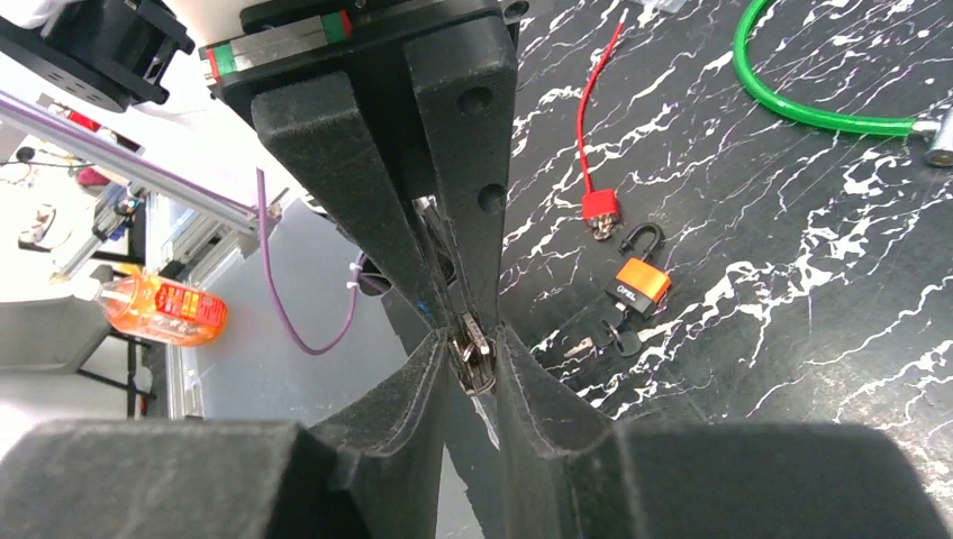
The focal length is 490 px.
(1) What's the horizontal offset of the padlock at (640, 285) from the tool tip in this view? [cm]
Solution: right: 15.7
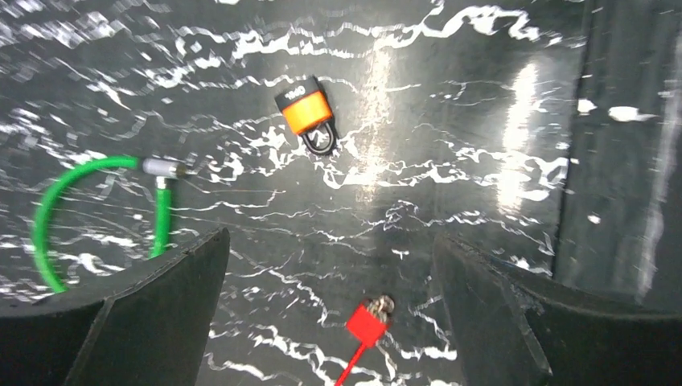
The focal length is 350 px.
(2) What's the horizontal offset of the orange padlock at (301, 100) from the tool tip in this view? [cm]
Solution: left: 2.9
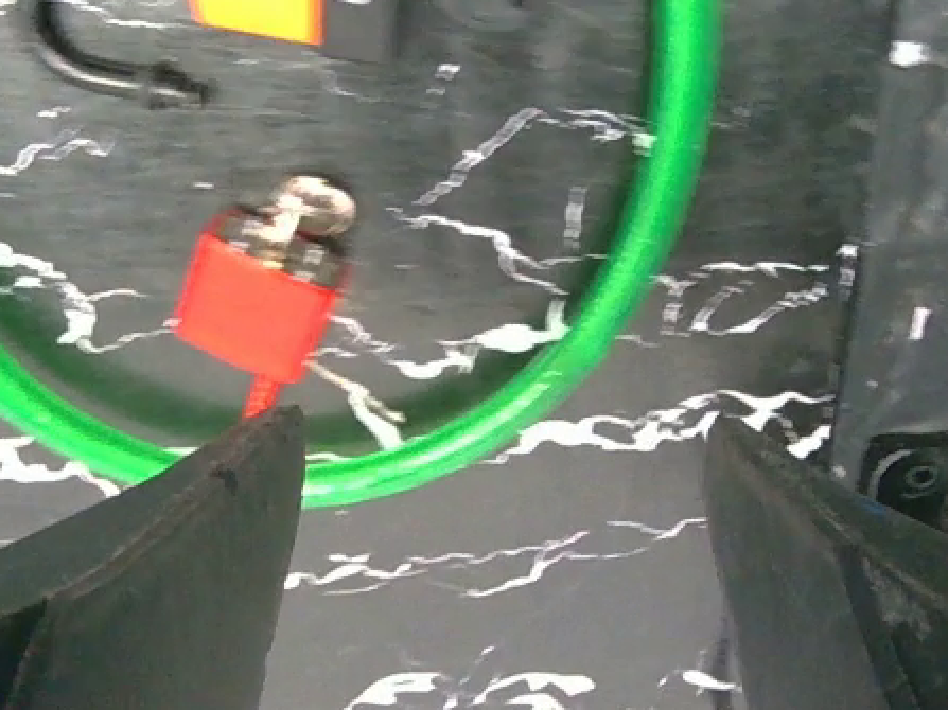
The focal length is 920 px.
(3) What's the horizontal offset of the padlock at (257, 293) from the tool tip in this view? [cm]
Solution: left: 5.7
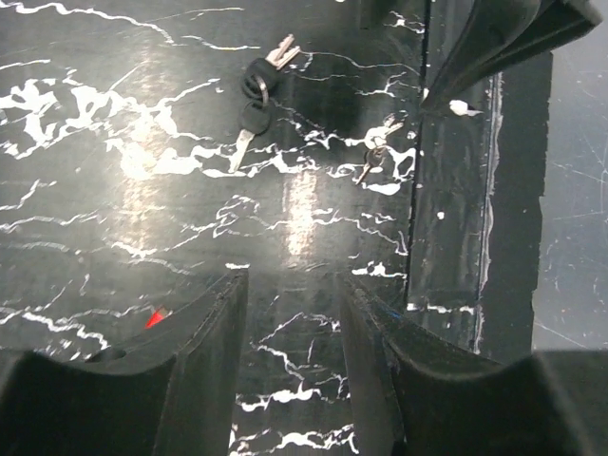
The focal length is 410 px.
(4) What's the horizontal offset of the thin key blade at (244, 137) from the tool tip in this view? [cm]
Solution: left: 3.5
